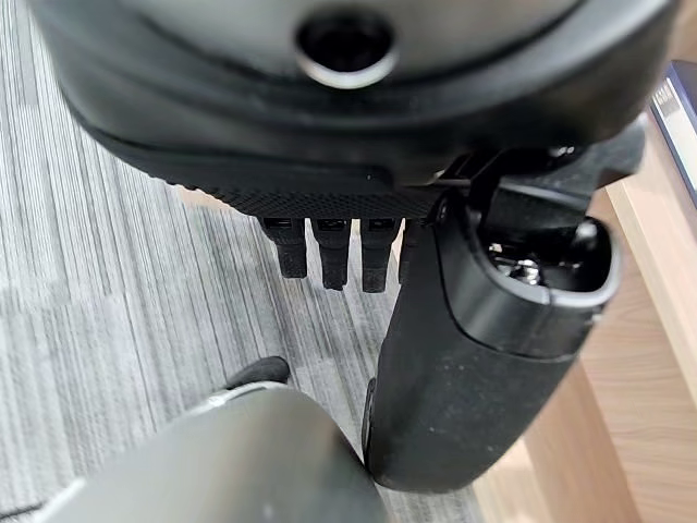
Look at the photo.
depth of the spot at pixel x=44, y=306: 52.3 cm
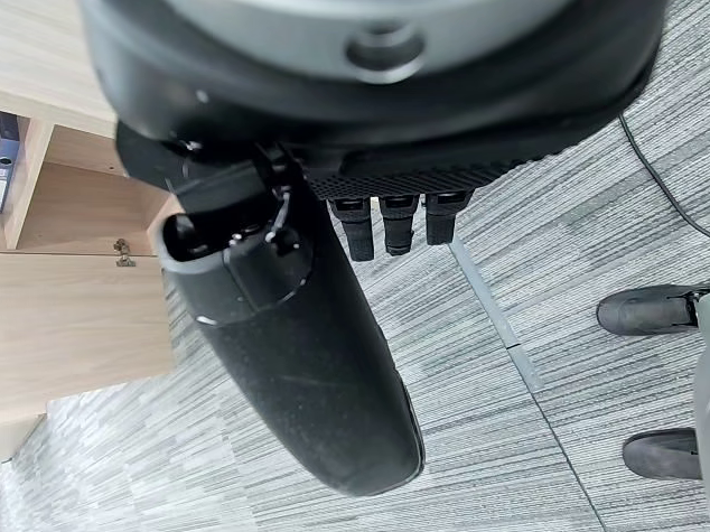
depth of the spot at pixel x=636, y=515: 47.6 cm
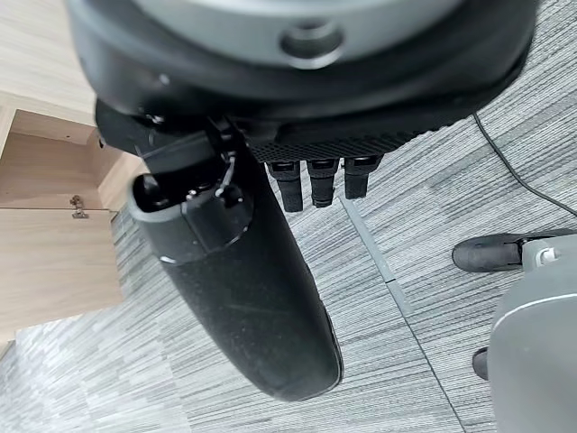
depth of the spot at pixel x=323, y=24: 4.1 cm
